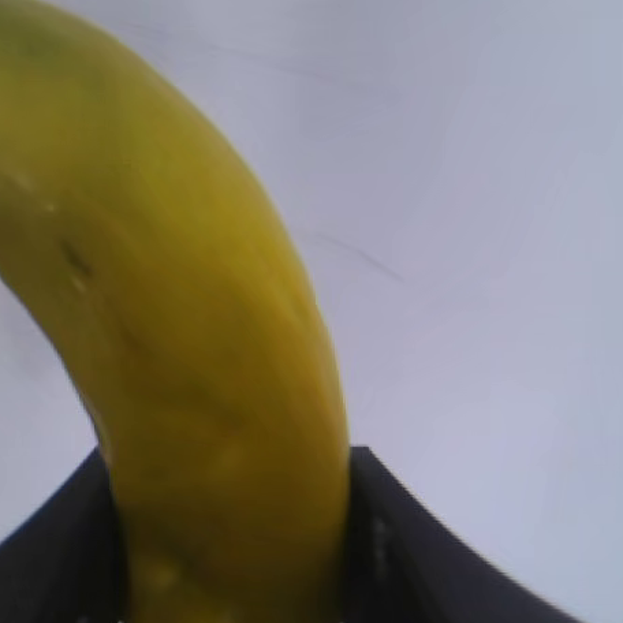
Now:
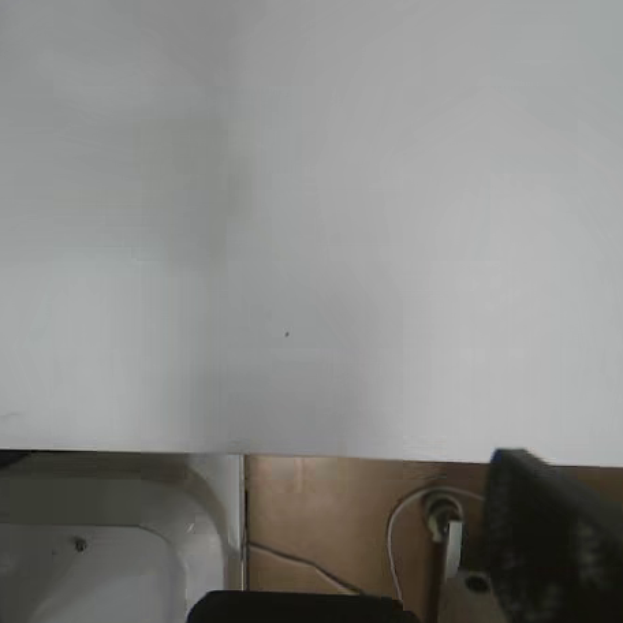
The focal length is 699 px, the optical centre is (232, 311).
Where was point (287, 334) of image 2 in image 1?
out of view
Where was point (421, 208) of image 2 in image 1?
out of view
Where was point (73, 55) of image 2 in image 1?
out of view
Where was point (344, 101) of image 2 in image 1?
out of view
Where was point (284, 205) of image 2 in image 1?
out of view
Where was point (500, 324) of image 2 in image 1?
out of view
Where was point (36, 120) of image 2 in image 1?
out of view
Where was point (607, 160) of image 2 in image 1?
out of view
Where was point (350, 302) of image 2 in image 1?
out of view
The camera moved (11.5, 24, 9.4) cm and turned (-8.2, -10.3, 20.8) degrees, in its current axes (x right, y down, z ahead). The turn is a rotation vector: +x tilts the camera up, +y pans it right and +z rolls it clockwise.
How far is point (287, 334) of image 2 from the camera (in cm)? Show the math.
Match in image 1: out of view, so can't triangulate
Depth by eye: about 27.6 cm
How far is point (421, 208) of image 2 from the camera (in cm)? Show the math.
Match in image 1: out of view, so can't triangulate
Depth by eye: about 26.4 cm
